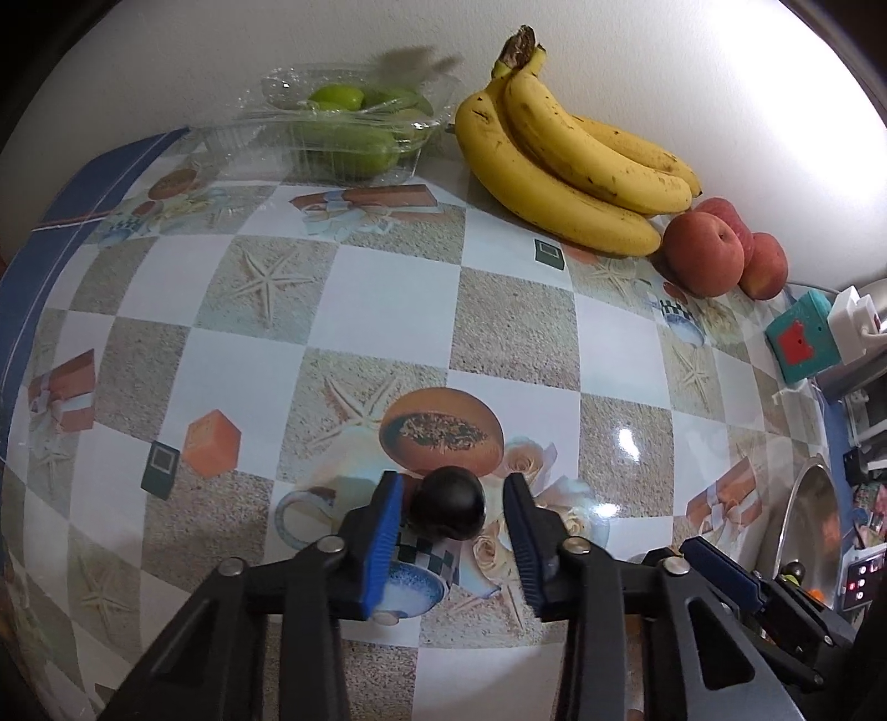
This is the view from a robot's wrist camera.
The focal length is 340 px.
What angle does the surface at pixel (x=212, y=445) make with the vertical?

about 89 deg

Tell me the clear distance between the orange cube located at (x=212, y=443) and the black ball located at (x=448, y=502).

about 7.5 cm

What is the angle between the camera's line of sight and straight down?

about 27 deg

